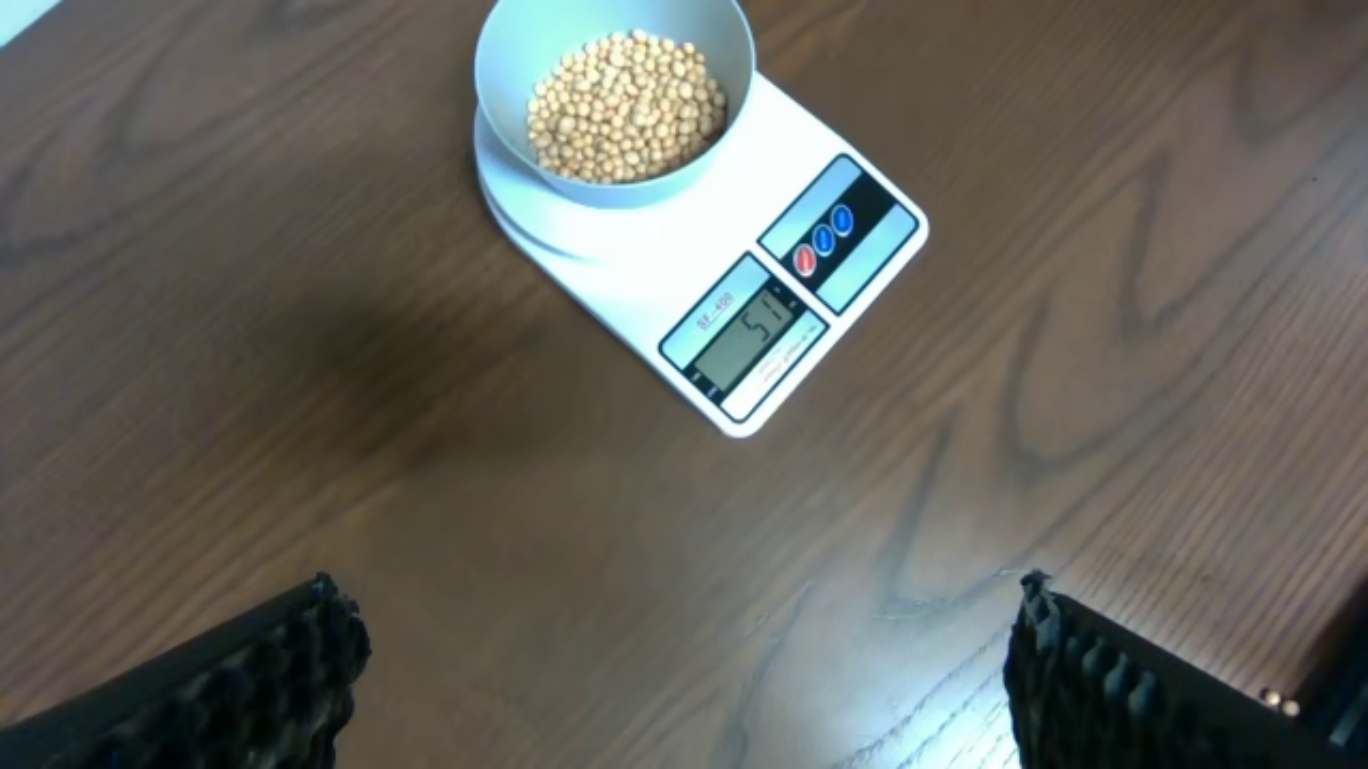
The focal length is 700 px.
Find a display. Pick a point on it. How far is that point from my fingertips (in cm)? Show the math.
Where the fingertips would meet: at (682, 631), depth ≈ 9.5 cm
Display: at (762, 321), depth ≈ 34.0 cm
Ahead = object depth − fingertip depth = 34.0 − 9.5 = 24.5 cm
Right of the fingertips ≈ 3.6 cm
Down from the fingertips ≈ -6.5 cm
Total distance = √(ahead² + right² + down²) = √(24.5² + 3.6² + (-6.5)²) = 25.6 cm
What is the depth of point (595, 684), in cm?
32.1
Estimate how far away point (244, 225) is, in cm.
37.0
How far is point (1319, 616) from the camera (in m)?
0.329
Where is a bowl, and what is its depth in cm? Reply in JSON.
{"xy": [539, 35], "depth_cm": 32.3}
